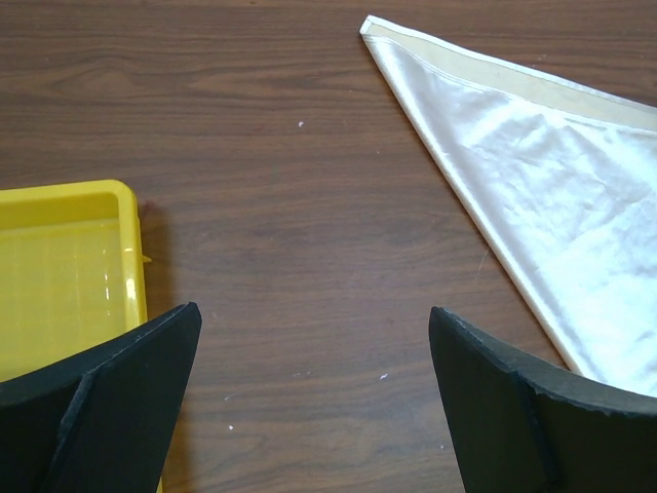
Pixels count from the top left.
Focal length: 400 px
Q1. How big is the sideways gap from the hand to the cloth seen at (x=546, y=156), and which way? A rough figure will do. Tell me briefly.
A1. That's 0.25m to the right.

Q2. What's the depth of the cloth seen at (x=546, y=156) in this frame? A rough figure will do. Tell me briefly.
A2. Approximately 0.46m.

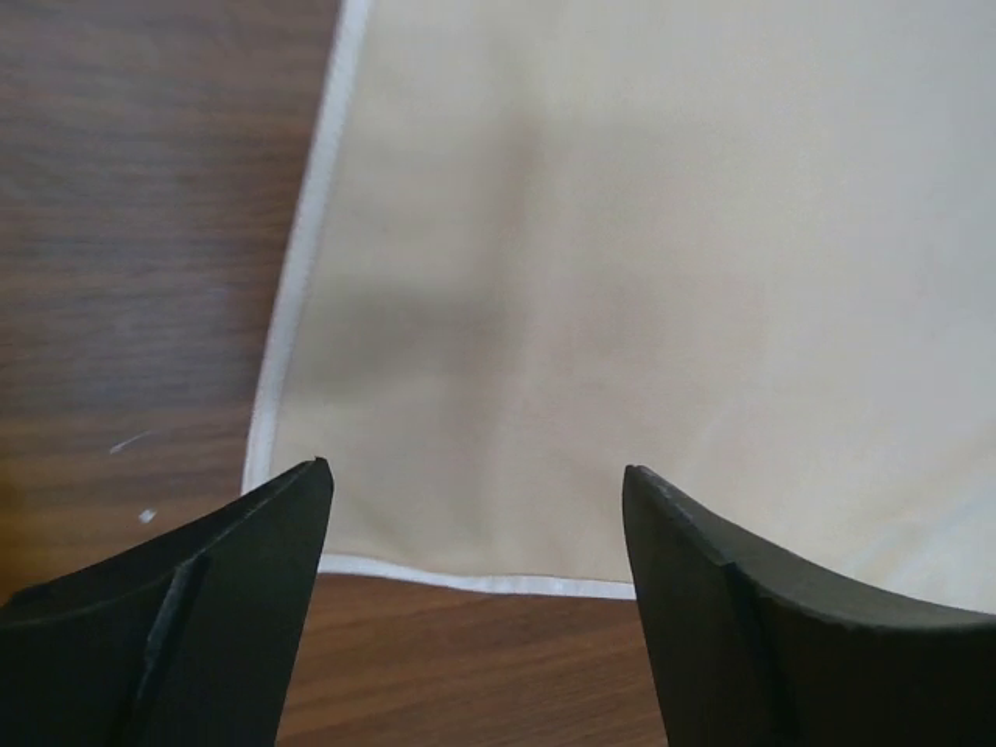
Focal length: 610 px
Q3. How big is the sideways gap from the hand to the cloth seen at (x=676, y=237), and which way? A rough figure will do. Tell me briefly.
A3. That's 0.07m to the right.

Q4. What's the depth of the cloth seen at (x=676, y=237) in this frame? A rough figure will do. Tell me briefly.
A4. Approximately 0.22m.

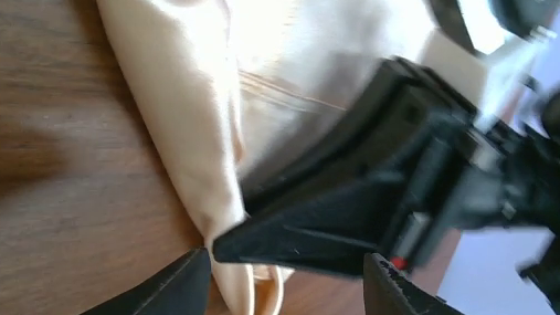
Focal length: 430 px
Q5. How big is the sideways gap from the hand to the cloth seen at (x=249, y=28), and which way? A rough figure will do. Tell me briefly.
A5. That's 0.02m to the left.

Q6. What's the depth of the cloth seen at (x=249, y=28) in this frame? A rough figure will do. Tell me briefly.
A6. Approximately 0.20m.

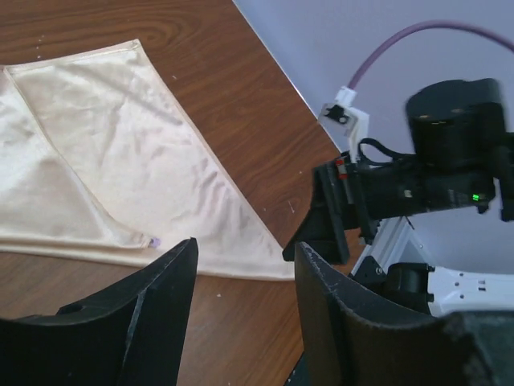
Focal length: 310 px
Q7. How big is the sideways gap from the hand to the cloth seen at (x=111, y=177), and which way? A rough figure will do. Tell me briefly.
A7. That's 0.19m to the left.

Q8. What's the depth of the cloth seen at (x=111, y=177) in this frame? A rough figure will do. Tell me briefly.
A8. Approximately 0.40m.

